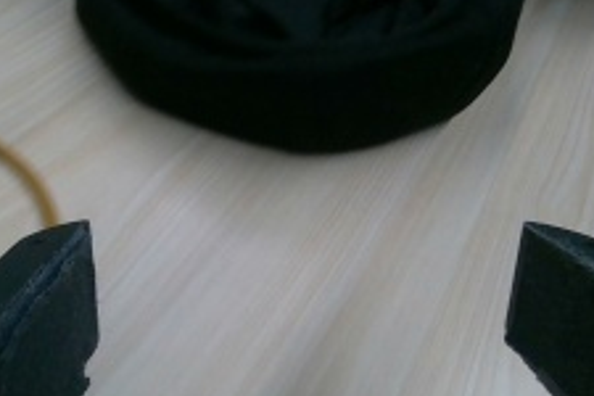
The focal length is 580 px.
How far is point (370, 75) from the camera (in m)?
0.23
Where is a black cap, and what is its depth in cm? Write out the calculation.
Location: (315, 22)
Endpoints: (83, 27), (516, 27)
Span in pixels = 516 - 83 = 433 px
Real span ≈ 20.0 cm
Depth = focal length × real span / span in pixels = 580 × 20.0 / 433 = 26.8 cm
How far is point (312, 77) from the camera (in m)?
0.22
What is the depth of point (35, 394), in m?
0.07
